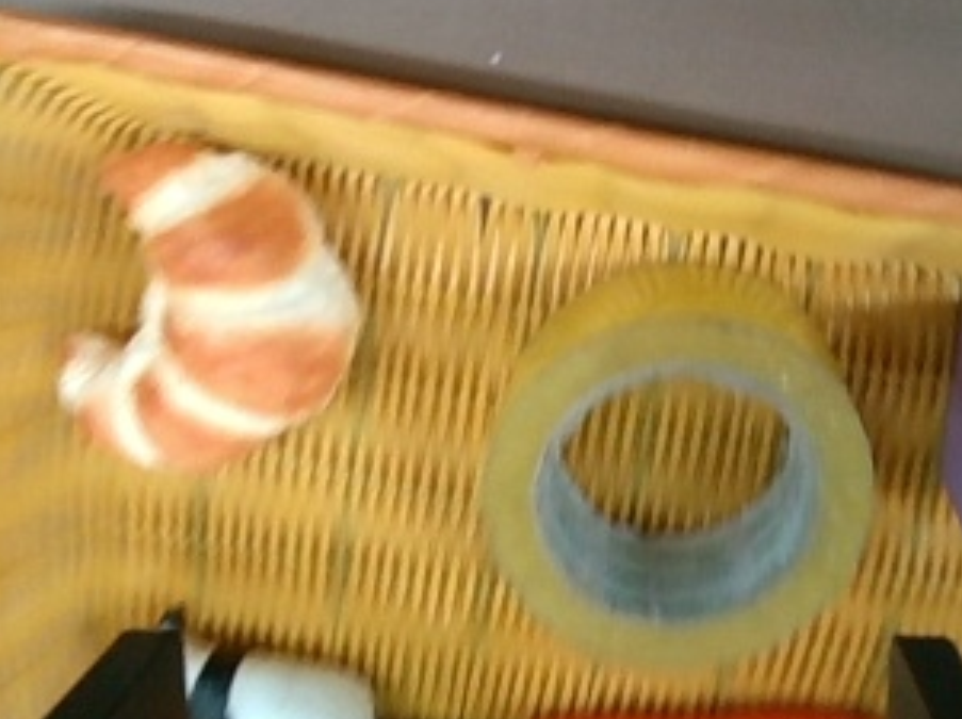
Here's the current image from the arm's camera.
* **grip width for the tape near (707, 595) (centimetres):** 11.0
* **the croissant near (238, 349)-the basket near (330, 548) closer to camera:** croissant
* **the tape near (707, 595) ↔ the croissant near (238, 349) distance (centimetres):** 15.6
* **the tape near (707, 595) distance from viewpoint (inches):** 14.7
